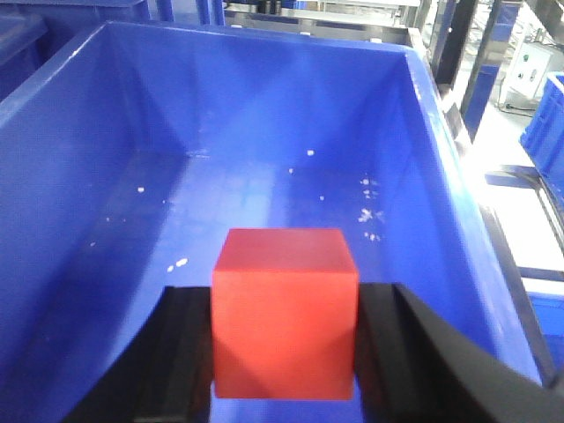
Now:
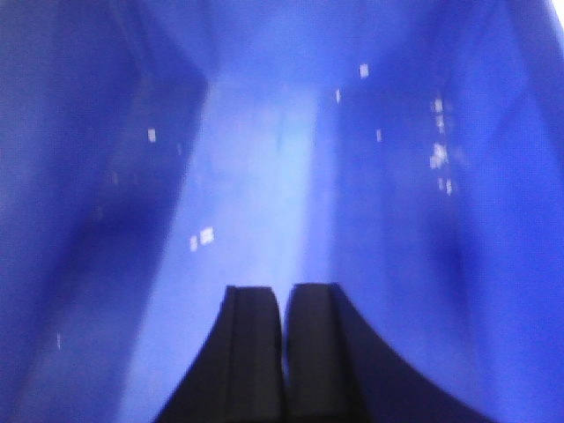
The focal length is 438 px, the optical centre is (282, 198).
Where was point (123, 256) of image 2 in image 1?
[111, 277]
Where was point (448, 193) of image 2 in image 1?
[372, 242]
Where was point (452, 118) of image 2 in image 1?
[376, 189]
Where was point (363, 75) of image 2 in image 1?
[309, 154]
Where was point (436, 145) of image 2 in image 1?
[364, 210]
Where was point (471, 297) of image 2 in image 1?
hidden
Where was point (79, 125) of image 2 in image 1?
[88, 173]
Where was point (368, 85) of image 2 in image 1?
[314, 164]
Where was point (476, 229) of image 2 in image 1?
[389, 263]
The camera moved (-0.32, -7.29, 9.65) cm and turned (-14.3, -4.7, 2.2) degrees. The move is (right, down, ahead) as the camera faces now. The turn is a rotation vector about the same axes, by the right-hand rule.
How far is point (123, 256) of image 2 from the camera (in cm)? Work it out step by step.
In image 1: (111, 277)
Lens distortion: small
Corrected for the turn = (111, 277) rotated by (14.3, 4.7, -2.2) degrees = (154, 172)
Parallax in y = 172 − 256 = -84 px
Pixels from centre = 172 − 198 = -26 px
Depth = (focal length × move down − pixels from centre × move ahead) ÷ parallax = (438 × (-7.29) − (-26) × 9.65) ÷ (-84) = (-3193.02 − (-250.9)) ÷ (-84) = -2942.12 ÷ (-84) = 35.0 cm
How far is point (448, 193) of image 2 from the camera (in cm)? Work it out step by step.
In image 1: (372, 242)
Lens distortion: small
Corrected for the turn = (372, 242) rotated by (14.3, 4.7, -2.2) degrees = (411, 127)
Parallax in y = 127 − 193 = -66 px
Pixels from centre = 127 − 198 = -71 px
Depth = (focal length × move down − pixels from centre × move ahead) ÷ parallax = (438 × (-7.29) − (-71) × 9.65) ÷ (-66) = (-3193.02 − (-685.15)) ÷ (-66) = -2507.87 ÷ (-66) = 38.0 cm
